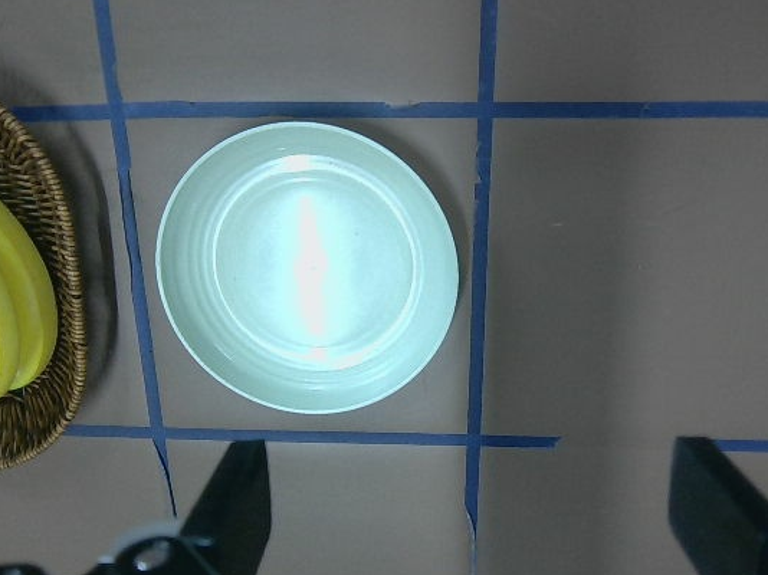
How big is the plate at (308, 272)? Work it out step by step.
Actual size ≈ 19.7 cm
Opposite edges: (199, 160), (414, 375)
Apparent size = √((414 - 199)² + (375 - 160)²) = 304 px
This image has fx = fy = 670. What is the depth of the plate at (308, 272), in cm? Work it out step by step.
Depth = focal length × actual size / apparent size = 670 × 19.7 / 304 = 43.4 cm
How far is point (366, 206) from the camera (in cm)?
43.8
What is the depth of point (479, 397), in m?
0.485
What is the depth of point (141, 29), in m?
0.419
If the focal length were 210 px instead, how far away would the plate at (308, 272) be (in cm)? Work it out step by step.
Depth = focal length × actual size / apparent size = 210 × 19.7 / 304 = 13.6 cm
